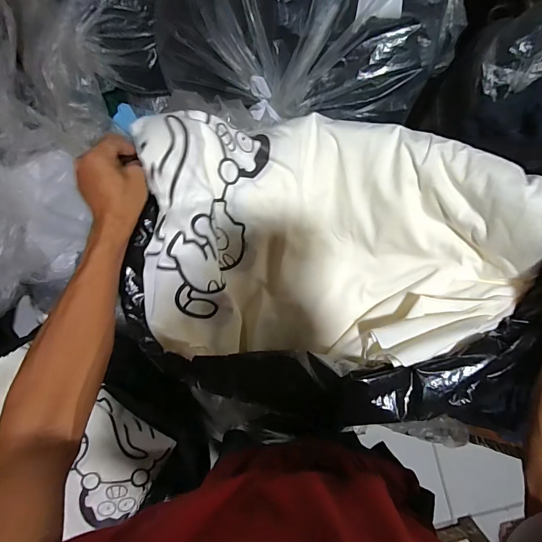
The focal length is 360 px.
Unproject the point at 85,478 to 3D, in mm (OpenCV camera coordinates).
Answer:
(-353, 396, 665)

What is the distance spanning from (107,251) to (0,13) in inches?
37.80

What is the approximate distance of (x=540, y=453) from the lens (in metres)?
0.326

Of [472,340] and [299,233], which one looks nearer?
[472,340]

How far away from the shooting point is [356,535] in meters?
0.244

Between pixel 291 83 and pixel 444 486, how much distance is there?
1.481m

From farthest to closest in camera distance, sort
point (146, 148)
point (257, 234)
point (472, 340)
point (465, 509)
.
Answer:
point (465, 509)
point (257, 234)
point (146, 148)
point (472, 340)

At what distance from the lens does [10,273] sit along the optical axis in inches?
39.42

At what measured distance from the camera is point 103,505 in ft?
2.138

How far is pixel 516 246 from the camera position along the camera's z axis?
393 mm

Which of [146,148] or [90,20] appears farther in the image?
[90,20]

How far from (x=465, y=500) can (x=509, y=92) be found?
1.345 meters

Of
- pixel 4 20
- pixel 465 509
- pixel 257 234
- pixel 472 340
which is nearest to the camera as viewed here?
pixel 472 340

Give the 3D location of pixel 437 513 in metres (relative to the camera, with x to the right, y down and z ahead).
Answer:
(0.653, 0.949, 1.345)

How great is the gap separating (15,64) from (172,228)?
38.09 inches

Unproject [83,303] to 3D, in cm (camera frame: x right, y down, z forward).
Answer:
(-19.9, 3.5, 38.4)

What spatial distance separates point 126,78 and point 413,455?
1.613 m

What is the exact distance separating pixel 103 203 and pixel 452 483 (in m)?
1.545

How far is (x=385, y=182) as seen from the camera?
19.12 inches

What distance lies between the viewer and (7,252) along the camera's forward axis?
0.978 m

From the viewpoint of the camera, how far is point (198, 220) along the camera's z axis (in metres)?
0.454

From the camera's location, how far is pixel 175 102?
78.8 cm

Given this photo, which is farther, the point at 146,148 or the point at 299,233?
the point at 299,233
